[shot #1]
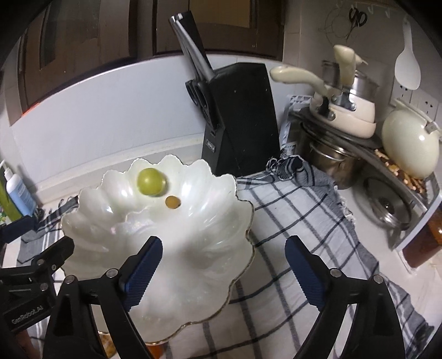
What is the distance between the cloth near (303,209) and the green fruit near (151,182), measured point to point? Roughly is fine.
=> 274 millimetres.
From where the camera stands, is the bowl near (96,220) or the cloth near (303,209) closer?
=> The bowl.
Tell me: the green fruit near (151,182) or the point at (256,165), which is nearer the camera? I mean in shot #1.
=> The green fruit near (151,182).
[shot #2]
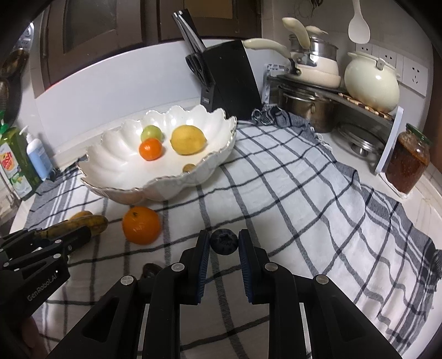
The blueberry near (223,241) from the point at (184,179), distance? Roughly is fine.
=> 99 millimetres.
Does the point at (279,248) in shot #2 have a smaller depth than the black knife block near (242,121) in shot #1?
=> Yes.
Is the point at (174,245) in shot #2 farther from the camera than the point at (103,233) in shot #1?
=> No.
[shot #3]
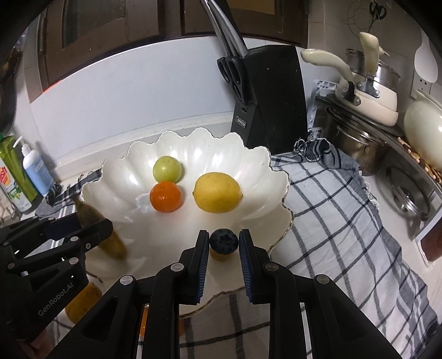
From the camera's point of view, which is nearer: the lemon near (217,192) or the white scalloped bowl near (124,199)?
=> The lemon.
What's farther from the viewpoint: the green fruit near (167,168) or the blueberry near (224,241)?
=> The green fruit.
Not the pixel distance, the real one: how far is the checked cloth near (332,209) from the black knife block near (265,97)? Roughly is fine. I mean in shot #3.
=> 220 millimetres.
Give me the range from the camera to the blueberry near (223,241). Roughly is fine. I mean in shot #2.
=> 116 millimetres.
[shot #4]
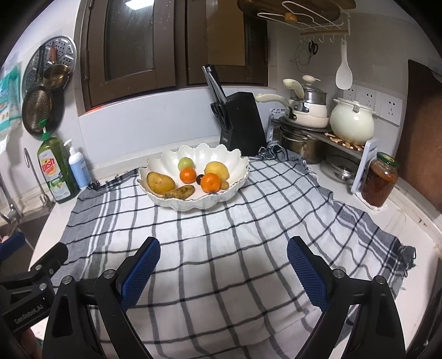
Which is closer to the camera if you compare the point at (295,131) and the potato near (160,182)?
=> The potato near (160,182).
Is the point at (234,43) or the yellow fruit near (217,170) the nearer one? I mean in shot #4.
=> The yellow fruit near (217,170).
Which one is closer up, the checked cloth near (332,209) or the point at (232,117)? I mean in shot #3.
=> The checked cloth near (332,209).
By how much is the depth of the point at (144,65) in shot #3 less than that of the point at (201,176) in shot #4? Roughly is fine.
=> 195 millimetres.
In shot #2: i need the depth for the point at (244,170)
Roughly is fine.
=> 285 millimetres.
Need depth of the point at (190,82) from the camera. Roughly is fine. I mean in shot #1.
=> 246 millimetres.
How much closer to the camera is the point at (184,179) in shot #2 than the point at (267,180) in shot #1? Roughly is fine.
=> 161 millimetres.
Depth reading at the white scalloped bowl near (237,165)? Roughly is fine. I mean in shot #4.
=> 466 millimetres.
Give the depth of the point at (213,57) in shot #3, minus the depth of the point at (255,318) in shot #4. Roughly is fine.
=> 90 millimetres.
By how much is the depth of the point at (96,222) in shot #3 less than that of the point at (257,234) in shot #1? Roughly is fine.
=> 144 millimetres.
